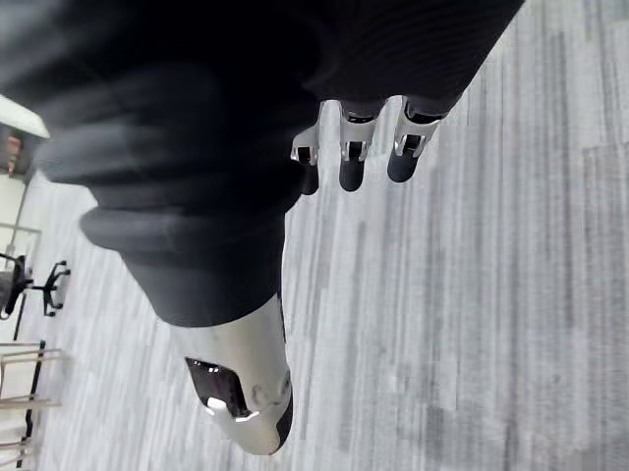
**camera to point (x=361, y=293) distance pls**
The estimated depth of point (x=361, y=293) from the camera is 71.6 centimeters.

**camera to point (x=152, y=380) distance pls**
The estimated depth of point (x=152, y=380) from the camera is 136.6 centimeters.

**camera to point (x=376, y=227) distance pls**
The estimated depth of point (x=376, y=227) from the camera is 71.4 centimeters.

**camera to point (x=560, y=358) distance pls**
The estimated depth of point (x=560, y=358) from the camera is 45.9 centimeters.

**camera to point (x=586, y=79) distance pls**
The estimated depth of point (x=586, y=79) from the camera is 49.2 centimeters.

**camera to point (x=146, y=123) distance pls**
The estimated depth of point (x=146, y=123) from the camera is 4.2 centimeters.

